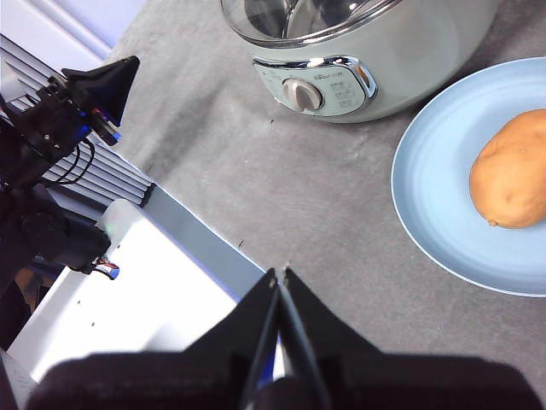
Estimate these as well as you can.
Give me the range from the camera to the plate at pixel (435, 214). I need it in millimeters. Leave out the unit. 330
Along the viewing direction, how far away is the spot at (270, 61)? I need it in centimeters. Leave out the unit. 34.3
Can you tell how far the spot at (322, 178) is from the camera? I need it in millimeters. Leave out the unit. 408
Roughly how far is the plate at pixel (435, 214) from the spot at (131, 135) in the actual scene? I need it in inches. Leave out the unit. 18.9
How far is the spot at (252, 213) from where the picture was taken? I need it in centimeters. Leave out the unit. 43.6
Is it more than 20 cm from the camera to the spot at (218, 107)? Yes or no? yes
